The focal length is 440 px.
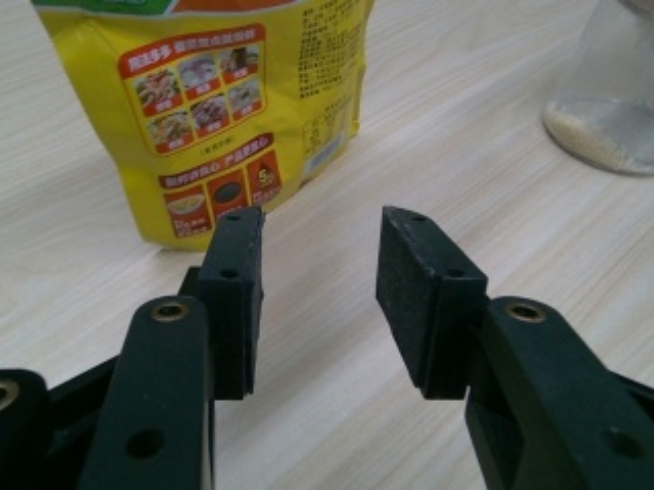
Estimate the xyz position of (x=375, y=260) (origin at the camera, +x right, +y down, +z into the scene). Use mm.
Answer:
(21, 7, 205)

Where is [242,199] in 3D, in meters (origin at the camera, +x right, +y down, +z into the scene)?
(-0.037, -0.020, 0.191)

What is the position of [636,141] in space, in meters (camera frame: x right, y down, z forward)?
(0.159, -0.054, 0.242)

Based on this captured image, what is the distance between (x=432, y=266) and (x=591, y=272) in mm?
158

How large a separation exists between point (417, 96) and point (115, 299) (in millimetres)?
217

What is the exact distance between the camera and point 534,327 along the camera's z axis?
7.4 cm

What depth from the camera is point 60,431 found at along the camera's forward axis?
0.060 meters

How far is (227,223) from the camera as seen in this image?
0.102m

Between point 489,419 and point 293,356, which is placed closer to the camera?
point 489,419

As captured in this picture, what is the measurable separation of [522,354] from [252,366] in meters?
0.047

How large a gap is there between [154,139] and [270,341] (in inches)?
3.49

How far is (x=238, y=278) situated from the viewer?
79 mm

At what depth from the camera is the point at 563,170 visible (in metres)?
0.251

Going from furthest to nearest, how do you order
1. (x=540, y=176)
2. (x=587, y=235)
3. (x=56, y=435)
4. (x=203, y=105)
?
(x=540, y=176)
(x=587, y=235)
(x=203, y=105)
(x=56, y=435)

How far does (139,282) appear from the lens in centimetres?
19.0

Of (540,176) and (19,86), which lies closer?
(540,176)

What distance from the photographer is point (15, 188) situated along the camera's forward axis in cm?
22.0

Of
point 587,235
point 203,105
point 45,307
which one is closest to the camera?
point 203,105

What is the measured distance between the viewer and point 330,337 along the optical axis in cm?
17.9

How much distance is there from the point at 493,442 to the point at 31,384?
0.070m

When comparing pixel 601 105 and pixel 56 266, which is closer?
pixel 56 266

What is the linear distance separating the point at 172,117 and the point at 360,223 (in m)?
0.104

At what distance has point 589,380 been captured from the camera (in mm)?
62
